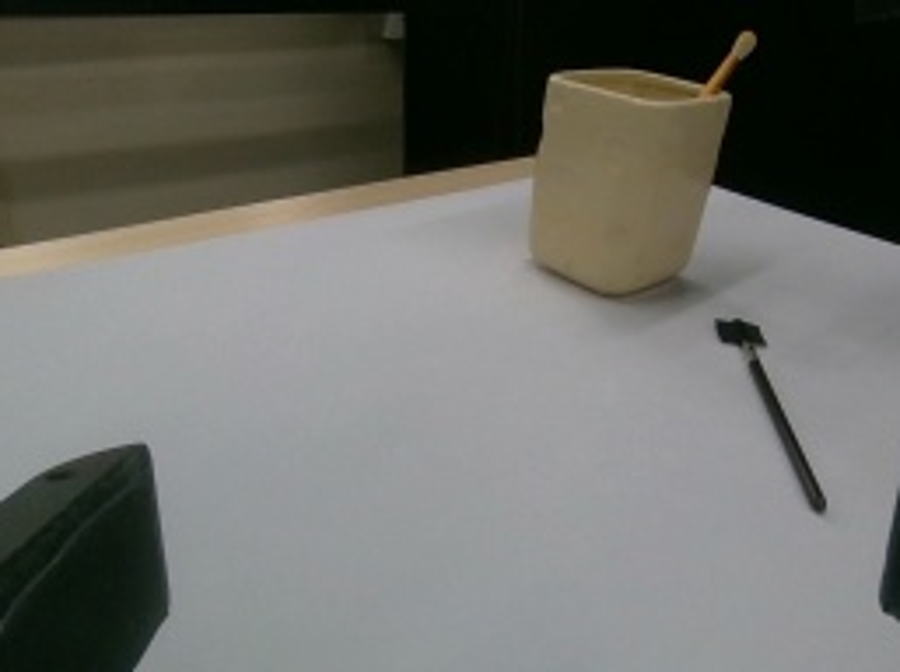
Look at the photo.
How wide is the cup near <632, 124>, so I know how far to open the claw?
9.9 centimeters
